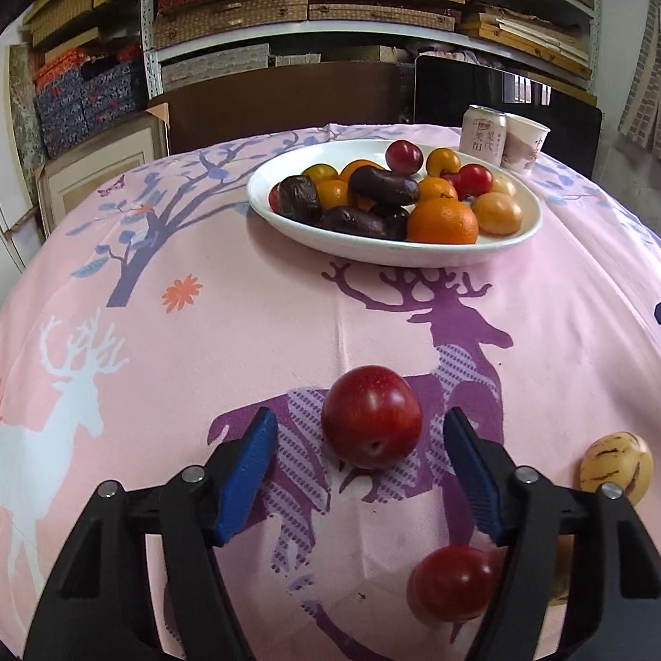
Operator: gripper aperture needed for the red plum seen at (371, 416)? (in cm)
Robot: 3.7 centimeters
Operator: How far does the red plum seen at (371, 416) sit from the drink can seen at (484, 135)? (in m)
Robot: 0.411 meters
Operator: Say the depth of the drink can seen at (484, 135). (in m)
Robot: 0.335 meters
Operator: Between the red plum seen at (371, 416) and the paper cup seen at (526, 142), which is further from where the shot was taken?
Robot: the paper cup
